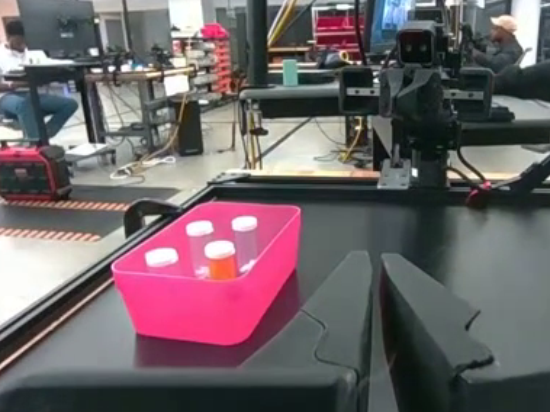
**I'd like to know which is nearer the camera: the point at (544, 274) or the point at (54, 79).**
the point at (544, 274)

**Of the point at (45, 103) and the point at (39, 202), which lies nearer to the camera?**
the point at (39, 202)

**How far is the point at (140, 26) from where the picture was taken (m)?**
around 4.26 meters

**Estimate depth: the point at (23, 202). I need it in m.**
around 2.89 meters

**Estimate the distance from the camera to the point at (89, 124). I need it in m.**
around 3.67 meters

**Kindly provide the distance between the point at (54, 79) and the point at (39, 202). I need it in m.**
around 1.00 meters

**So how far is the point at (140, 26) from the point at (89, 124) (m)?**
around 1.15 meters

